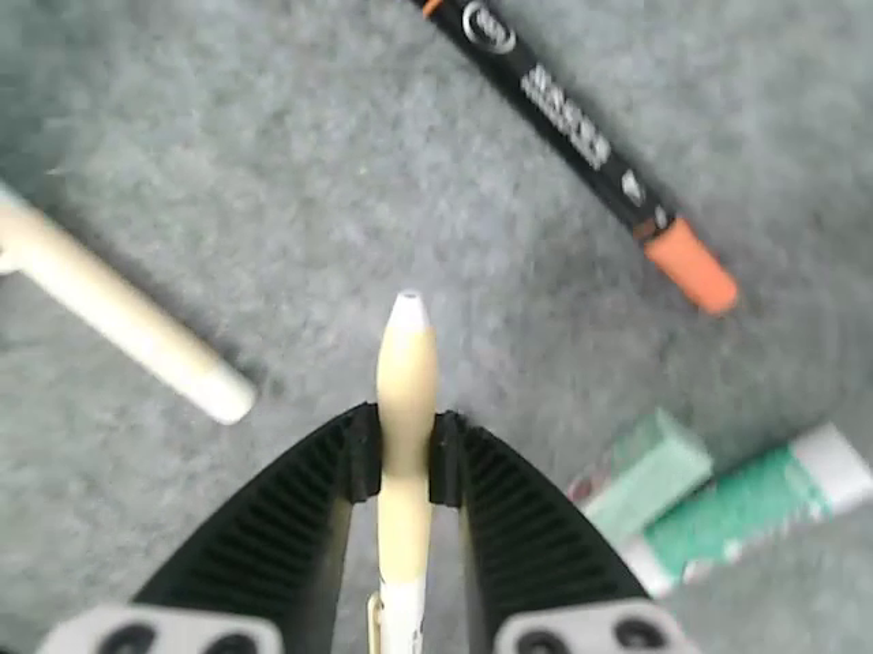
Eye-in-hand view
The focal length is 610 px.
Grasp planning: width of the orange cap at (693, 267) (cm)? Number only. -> 1.0
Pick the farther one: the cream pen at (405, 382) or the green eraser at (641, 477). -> green eraser
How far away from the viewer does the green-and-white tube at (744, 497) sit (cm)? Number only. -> 17.0
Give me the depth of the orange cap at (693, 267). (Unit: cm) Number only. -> 14.6
